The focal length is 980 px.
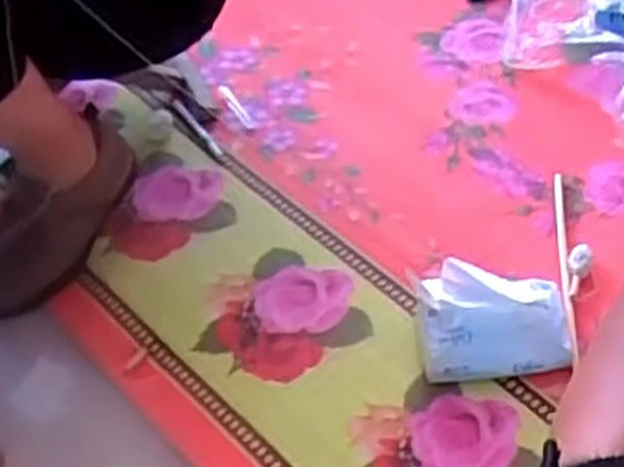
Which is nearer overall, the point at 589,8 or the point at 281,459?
the point at 281,459

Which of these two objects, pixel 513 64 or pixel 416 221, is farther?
pixel 513 64

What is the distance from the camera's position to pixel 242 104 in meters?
1.205

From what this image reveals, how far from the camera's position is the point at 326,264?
3.382 ft

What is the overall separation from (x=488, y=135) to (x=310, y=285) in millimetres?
296

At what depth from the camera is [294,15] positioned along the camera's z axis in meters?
1.313

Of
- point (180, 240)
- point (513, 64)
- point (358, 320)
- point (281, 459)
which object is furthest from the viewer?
point (513, 64)

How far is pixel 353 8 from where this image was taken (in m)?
1.292

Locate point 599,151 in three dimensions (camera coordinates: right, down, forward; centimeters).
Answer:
(33.4, -9.6, 111.7)

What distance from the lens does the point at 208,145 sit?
3.799 feet

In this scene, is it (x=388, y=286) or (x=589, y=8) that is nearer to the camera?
(x=388, y=286)

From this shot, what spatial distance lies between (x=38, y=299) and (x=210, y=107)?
1.031 feet

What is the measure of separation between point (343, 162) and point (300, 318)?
0.706 feet

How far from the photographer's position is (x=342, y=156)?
111.9cm

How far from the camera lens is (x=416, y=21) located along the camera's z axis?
1276 mm

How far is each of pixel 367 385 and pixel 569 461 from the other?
2.022 feet

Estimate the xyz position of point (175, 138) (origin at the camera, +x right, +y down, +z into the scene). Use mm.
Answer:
(-154, -107, 1169)

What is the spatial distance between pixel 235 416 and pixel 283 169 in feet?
1.087

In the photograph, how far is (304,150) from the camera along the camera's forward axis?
114.6 centimetres

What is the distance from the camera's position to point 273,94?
1.216 meters

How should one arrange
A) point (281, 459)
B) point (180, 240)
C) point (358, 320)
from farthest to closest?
point (180, 240) → point (358, 320) → point (281, 459)

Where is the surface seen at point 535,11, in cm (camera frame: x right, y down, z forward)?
(28.1, -27.8, 122.6)

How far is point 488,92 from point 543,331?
38.5 cm
